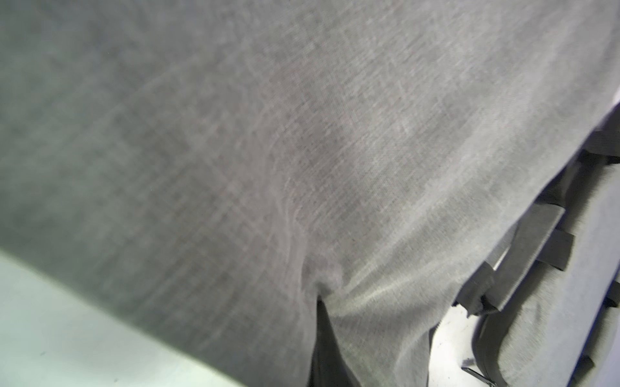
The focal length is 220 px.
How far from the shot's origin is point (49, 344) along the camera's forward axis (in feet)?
0.246

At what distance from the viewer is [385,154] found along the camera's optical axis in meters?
0.073

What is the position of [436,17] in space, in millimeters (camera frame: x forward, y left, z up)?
(67, -40, 51)

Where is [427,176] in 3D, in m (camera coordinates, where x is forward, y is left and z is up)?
(0.079, -0.044, 0.005)

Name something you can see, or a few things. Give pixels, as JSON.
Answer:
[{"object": "fabric", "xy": [302, 151]}]

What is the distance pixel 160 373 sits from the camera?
92 millimetres

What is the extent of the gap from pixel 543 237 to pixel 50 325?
33.7cm

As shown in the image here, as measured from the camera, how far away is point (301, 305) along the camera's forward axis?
3.66 inches

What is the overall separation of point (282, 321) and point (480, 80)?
0.111 m

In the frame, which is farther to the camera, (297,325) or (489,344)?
(489,344)

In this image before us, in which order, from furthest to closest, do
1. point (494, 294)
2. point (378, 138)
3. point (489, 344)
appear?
point (489, 344) > point (494, 294) > point (378, 138)

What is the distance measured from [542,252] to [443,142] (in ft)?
0.808

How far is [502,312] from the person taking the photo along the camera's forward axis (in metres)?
0.216

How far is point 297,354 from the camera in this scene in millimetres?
69

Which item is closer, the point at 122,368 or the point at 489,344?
the point at 122,368

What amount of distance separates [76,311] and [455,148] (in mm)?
150

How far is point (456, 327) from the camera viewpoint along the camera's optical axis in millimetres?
197

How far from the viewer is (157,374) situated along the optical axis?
9.2 cm
